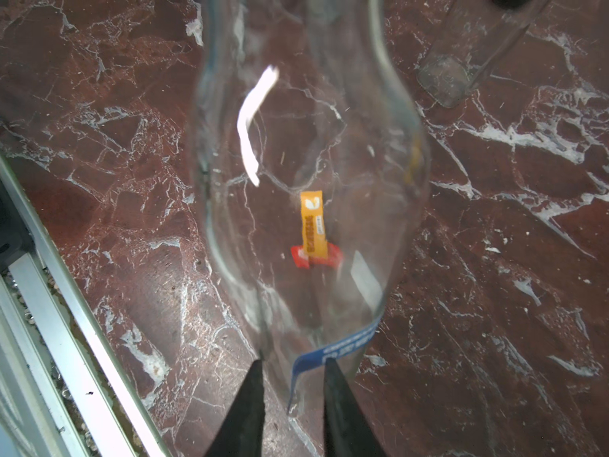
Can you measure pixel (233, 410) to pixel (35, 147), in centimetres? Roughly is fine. 36 cm
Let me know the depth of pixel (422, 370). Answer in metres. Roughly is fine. It's about 0.22 m away.
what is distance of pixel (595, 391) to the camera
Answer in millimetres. It's about 215 mm away.
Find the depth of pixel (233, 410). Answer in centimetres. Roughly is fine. About 7 cm.
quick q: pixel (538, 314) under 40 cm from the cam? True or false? True.
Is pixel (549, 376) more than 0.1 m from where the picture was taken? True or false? True.
